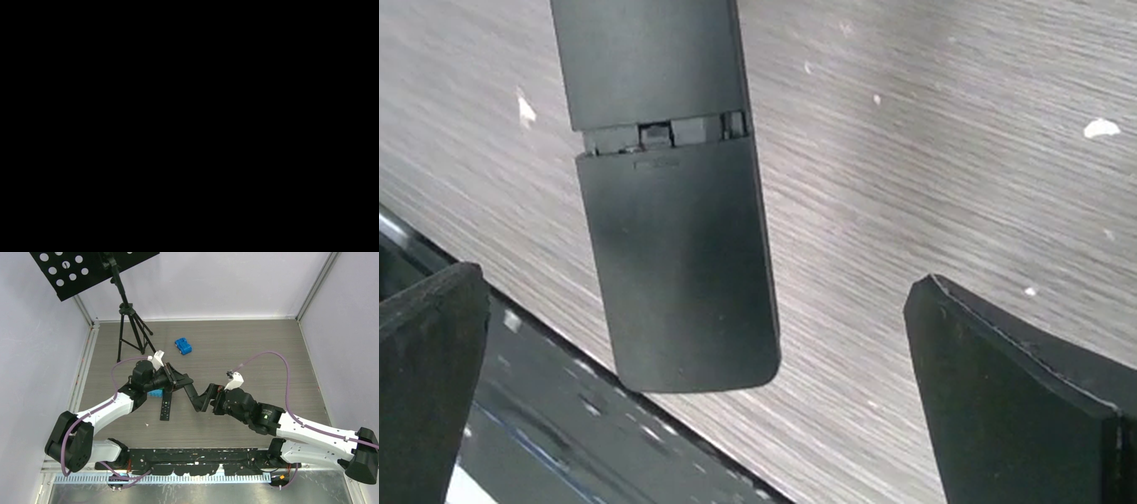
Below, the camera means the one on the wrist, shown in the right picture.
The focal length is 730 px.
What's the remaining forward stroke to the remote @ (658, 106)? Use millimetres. ~27 millimetres
